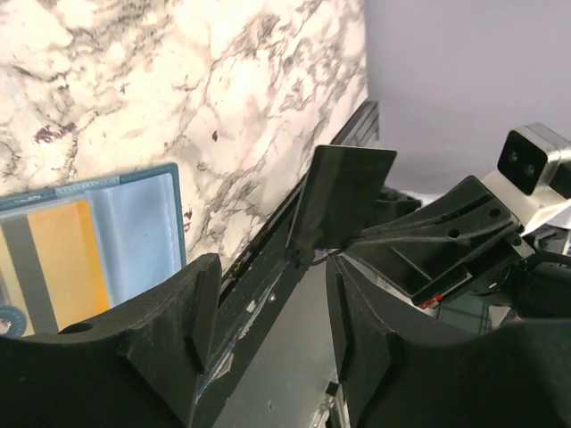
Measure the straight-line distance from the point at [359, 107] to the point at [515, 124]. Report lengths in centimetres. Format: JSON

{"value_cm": 28.7}

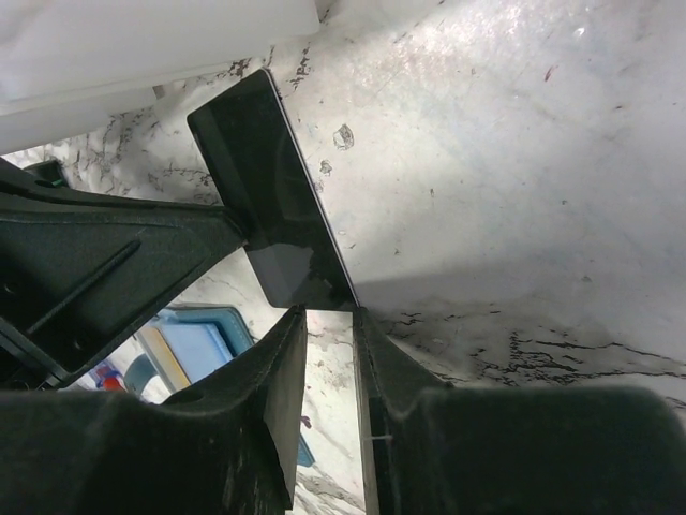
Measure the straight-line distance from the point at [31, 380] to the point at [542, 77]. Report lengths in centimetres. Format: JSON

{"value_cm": 18.3}

